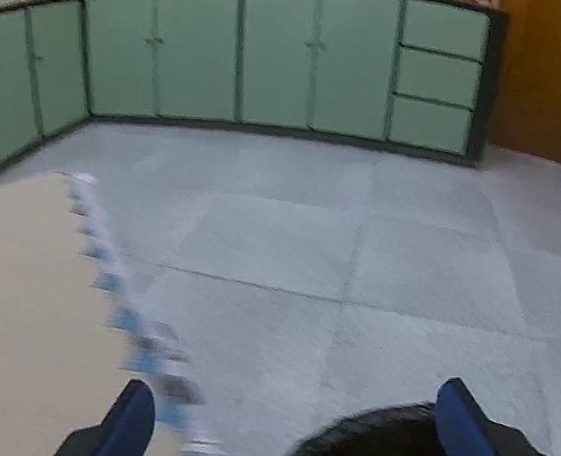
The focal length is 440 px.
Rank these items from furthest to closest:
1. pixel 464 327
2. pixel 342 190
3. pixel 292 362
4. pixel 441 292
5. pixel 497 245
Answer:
pixel 342 190
pixel 497 245
pixel 441 292
pixel 464 327
pixel 292 362

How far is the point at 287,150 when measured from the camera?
6.528 ft

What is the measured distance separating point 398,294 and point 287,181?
73.2cm

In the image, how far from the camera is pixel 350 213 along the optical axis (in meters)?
1.469

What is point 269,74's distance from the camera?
201.8 cm

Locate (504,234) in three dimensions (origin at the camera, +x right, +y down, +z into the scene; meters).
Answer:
(0.794, 0.008, 1.422)

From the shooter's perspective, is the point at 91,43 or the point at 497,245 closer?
the point at 497,245

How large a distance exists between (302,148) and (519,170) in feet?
3.740

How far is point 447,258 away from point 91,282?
117.7 cm

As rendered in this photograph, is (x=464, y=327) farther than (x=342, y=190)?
No

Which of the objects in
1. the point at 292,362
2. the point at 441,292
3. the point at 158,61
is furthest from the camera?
the point at 158,61

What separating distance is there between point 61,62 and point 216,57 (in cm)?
85.6

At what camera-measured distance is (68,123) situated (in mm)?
2205

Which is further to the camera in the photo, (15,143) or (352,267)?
(15,143)

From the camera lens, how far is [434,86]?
6.020 ft

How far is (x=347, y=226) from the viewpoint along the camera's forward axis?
4.564ft

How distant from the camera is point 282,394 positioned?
31.57 inches

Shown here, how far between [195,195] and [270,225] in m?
0.338

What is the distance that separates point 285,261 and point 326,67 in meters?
1.125

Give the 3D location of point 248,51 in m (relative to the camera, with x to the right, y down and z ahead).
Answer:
(-0.156, -0.851, 1.985)

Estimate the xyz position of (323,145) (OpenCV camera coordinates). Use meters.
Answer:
(0.202, -0.391, 2.054)

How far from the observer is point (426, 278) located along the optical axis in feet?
3.813

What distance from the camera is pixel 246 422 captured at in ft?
2.436
